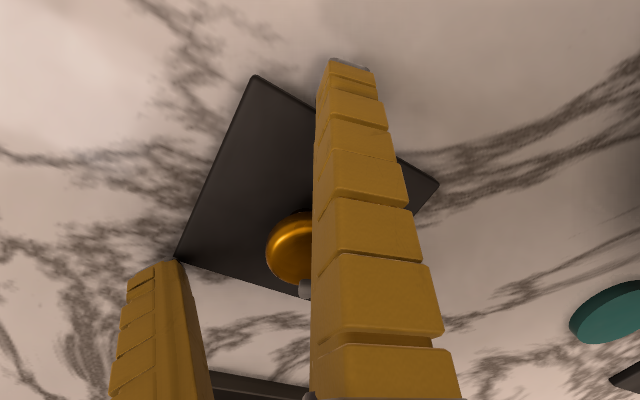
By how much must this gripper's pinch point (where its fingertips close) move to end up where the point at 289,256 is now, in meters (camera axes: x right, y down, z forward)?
(-0.001, 0.008, -0.026)

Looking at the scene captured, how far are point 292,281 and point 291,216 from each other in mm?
30

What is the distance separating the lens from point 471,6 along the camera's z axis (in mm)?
106

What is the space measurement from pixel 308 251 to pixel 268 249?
0.053 feet

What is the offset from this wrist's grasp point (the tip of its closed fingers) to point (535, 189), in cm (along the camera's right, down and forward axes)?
(13.2, -2.1, 1.5)

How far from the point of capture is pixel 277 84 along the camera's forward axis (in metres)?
0.112

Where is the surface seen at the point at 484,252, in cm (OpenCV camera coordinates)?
(10.4, 3.3, 17.6)

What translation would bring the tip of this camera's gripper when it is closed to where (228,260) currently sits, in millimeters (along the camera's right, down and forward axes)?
(-36, 16, 5)

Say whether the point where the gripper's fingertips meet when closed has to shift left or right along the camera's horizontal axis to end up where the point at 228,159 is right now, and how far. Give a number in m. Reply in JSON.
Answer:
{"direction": "left", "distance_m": 0.027}

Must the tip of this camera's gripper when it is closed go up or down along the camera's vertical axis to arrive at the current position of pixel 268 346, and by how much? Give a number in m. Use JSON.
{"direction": "down", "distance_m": 0.090}

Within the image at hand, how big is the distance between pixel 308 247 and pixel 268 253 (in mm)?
17

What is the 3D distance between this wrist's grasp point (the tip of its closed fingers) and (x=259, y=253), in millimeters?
24

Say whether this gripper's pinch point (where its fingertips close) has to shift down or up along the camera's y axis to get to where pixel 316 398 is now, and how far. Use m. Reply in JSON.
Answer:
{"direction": "down", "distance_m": 0.016}

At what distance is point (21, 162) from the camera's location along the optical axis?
4.57 inches

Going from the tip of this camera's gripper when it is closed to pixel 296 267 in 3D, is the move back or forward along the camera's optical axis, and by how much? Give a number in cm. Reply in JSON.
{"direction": "back", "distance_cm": 2.2}

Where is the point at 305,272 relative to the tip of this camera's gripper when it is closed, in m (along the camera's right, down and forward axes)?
(0.006, 0.016, -0.020)

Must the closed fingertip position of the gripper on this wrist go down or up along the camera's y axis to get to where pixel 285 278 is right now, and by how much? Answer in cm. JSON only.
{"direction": "down", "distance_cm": 1.9}

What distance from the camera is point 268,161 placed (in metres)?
0.120

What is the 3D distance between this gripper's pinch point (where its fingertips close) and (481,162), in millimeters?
100

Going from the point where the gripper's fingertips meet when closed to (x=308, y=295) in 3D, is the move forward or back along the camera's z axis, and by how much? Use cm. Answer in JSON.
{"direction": "back", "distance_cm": 2.1}
